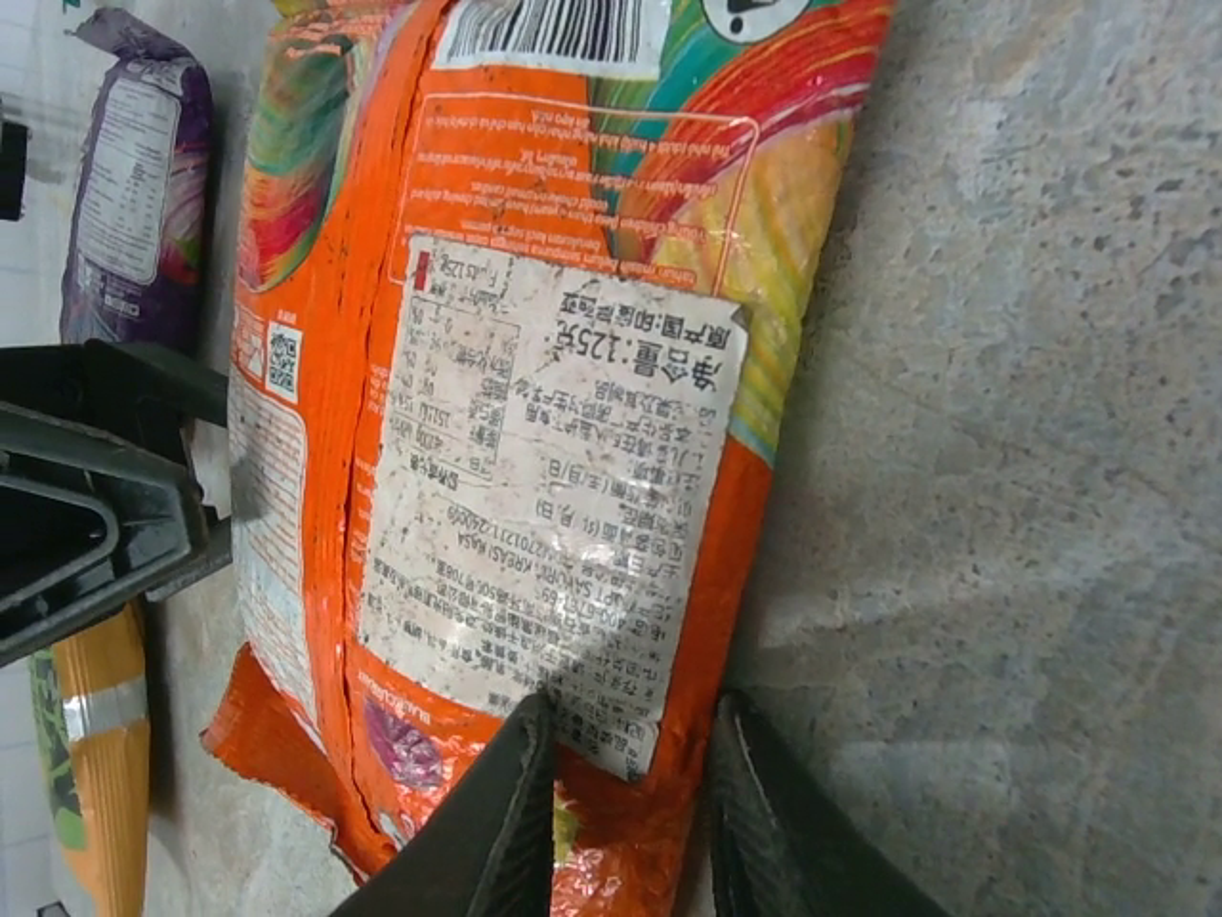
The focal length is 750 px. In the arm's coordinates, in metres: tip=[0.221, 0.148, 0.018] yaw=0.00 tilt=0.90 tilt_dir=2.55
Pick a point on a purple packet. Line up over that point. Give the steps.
Purple packet: pixel (134, 272)
Going straight down, the gripper lands at: (634, 732)
Error right in the image ≈ -0.224 m
Error up in the image ≈ 0.098 m
Image right, in the arm's axes = (cos(yaw), sin(yaw)) = (cos(0.00), sin(0.00)) = (1.000, 0.000)
Image up, in the arm's axes = (-sin(yaw), cos(yaw)) = (0.000, 1.000)
Move = error right * image right + error up * image up = -0.224 * (1.000, 0.000) + 0.098 * (0.000, 1.000) = (-0.224, 0.098) m
Target = tip + move = (0.221, 0.148) + (-0.224, 0.098) = (-0.003, 0.246) m
Length of the move = sqrt((-0.224)^2 + 0.098^2) = 0.244 m
Lined up before moving (within 0.02 m)? 0.244 >= 0.02, so no
